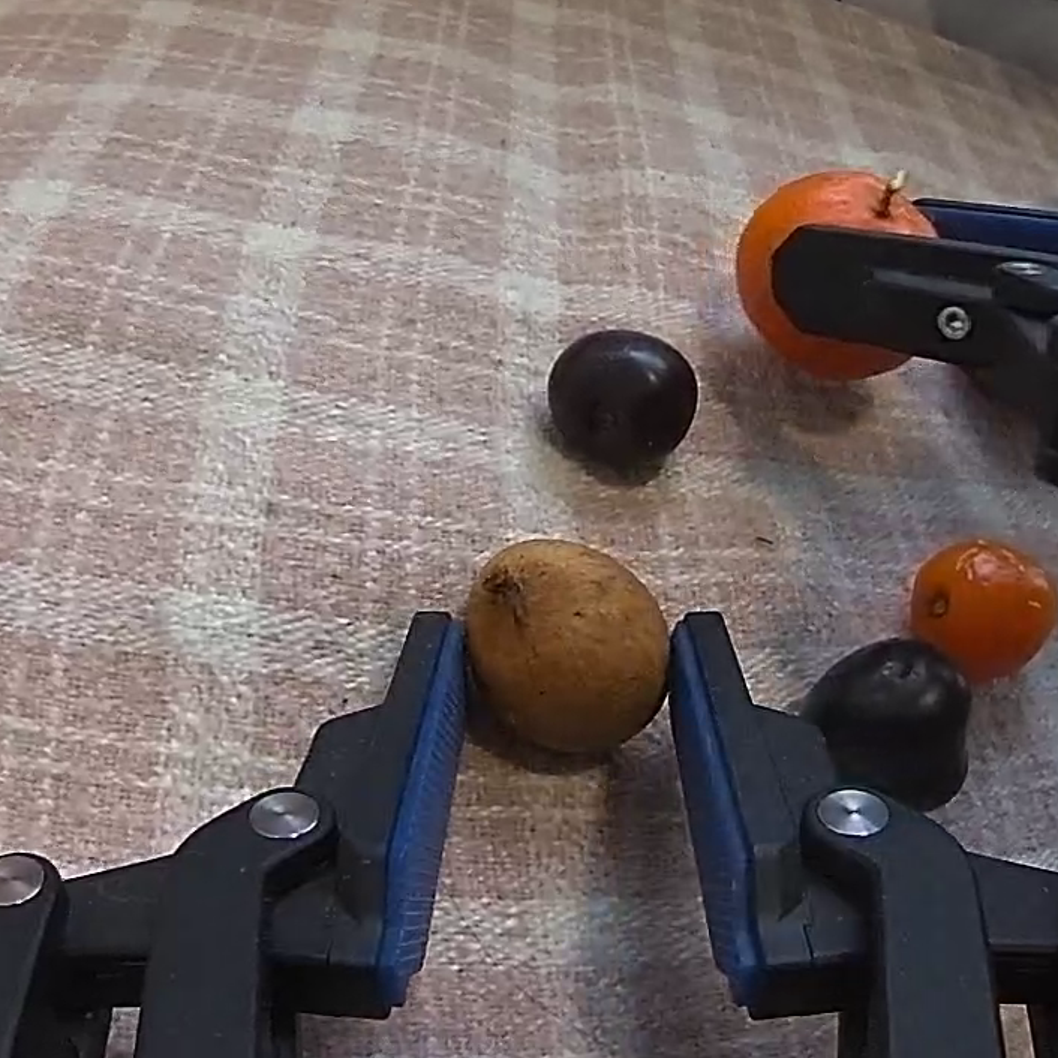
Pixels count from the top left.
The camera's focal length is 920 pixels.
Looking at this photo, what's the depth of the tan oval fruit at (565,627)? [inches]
The estimated depth of the tan oval fruit at (565,627) from the camera is 4.4 inches.
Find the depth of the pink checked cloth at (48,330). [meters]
Measured from the camera, the pink checked cloth at (48,330) is 0.135 meters away.
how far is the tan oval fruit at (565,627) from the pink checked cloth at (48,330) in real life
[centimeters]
A string stretched from the pink checked cloth at (48,330) to the tan oval fruit at (565,627) would measure 9.7 centimeters.
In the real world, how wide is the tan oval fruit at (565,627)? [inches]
The real width of the tan oval fruit at (565,627) is roughly 1.0 inches.
